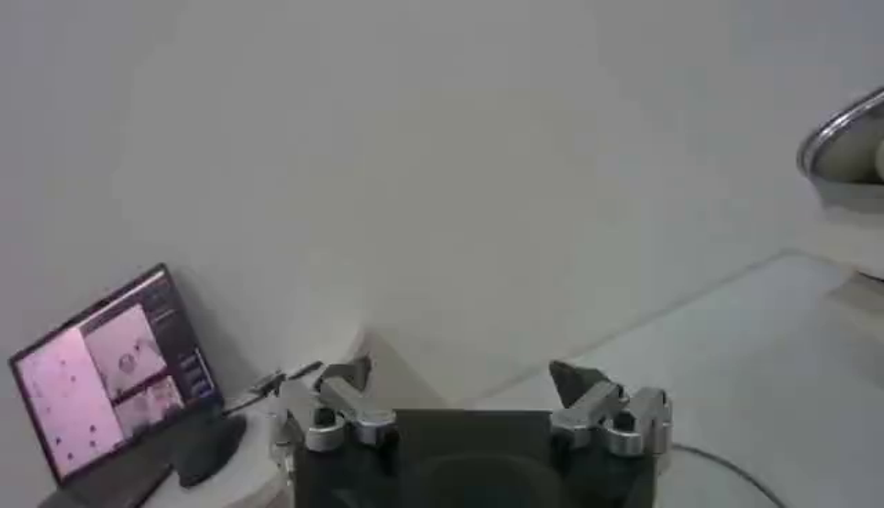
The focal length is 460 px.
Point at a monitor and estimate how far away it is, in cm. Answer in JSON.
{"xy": [115, 374], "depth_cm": 74.5}
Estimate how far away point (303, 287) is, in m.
0.721
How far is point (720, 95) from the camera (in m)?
0.592
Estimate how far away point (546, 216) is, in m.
0.655
